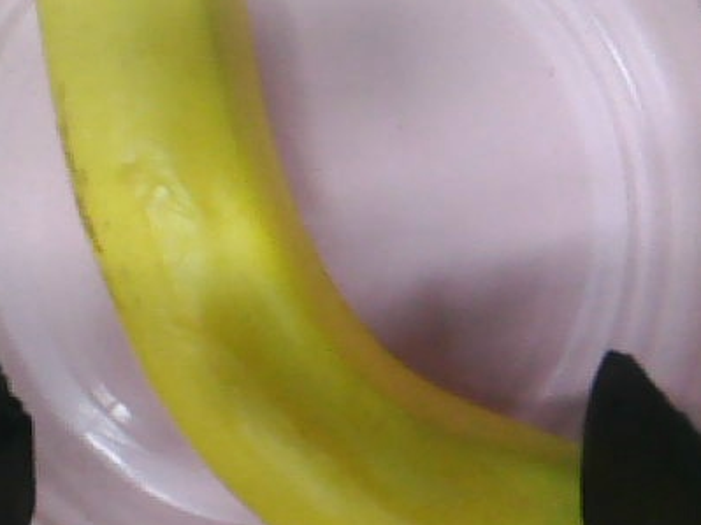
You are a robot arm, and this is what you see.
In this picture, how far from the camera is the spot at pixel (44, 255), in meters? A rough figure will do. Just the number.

0.19

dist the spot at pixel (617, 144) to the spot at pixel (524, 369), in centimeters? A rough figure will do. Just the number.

6

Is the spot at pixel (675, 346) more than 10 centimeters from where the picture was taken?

Yep

